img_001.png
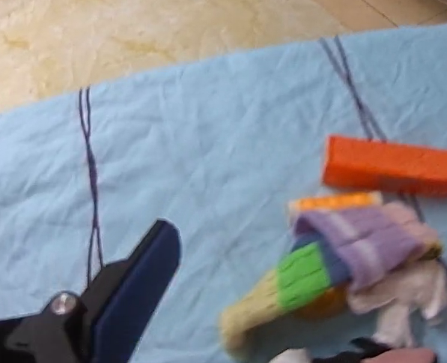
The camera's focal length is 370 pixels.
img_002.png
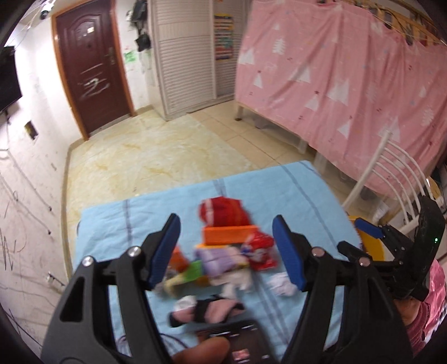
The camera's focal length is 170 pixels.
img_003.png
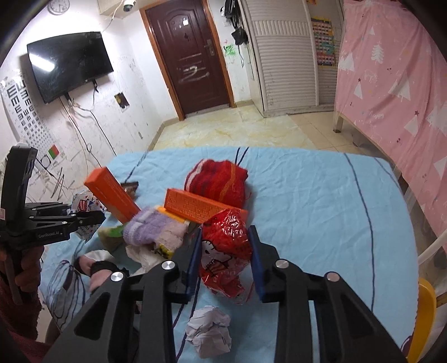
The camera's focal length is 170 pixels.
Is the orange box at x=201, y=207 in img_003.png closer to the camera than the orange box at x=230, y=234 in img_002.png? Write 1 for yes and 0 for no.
1

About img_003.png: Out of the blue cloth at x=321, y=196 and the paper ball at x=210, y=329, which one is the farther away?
The blue cloth.

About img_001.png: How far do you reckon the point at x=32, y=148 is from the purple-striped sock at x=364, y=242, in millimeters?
Around 246 mm.

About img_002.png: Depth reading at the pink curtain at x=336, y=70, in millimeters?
Around 929 mm.

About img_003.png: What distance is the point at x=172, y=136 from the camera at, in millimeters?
Around 2182 mm.

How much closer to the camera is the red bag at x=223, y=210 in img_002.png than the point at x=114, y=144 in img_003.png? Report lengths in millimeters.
1019 mm.

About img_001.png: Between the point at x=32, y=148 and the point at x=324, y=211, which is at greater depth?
The point at x=32, y=148.

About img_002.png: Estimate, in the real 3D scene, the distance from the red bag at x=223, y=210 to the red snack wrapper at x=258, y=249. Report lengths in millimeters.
Around 93 mm.

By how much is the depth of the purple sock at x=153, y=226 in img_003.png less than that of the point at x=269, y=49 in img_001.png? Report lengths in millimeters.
142 mm.

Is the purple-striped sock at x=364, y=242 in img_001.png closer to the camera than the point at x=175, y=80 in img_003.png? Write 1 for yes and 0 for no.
1

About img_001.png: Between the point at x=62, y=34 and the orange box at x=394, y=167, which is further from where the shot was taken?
The point at x=62, y=34.

